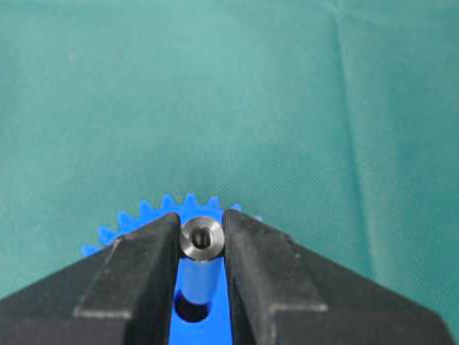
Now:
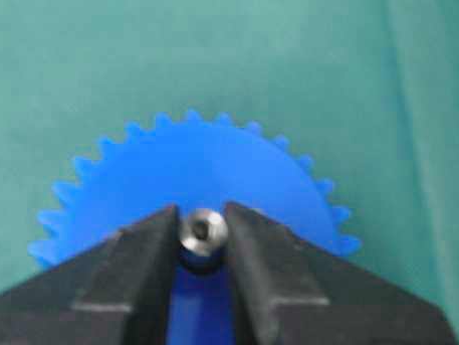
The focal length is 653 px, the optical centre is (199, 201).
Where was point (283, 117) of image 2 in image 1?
[261, 192]
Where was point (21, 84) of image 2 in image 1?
[55, 160]
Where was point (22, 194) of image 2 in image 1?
[54, 248]
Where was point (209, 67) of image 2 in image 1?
[204, 151]
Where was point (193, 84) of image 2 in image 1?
[190, 164]
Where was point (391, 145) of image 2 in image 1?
[346, 217]
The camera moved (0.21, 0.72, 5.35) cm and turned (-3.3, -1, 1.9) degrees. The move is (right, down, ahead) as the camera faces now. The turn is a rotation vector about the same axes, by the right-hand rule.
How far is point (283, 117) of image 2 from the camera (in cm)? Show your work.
In image 1: (261, 192)
Lens distortion: small
Corrected for the turn = (261, 192) rotated by (3.3, 1, -1.9) degrees = (272, 152)
Parallax in y = 152 - 117 = 35 px
Pixels from centre = 152 - 201 = -49 px
Depth = (focal length × move down - pixels from centre × move ahead) / parallax = (653 × 0.72 - (-49) × 5.35) / 35 = (470.16 - (-262.15)) / 35 = 732.31 / 35 = 20.9 cm
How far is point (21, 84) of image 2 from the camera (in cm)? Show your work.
In image 1: (55, 160)
Lens distortion: small
Corrected for the turn = (55, 160) rotated by (3.3, 1, -1.9) degrees = (64, 127)
Parallax in x = 64 - 21 = 43 px
Pixels from centre = 64 - 199 = -135 px
Depth = (focal length × move right - pixels from centre × move ahead) / parallax = (653 × 0.21 - (-135) × 5.35) / 43 = (137.13 - (-722.25)) / 43 = 859.38 / 43 = 20.0 cm
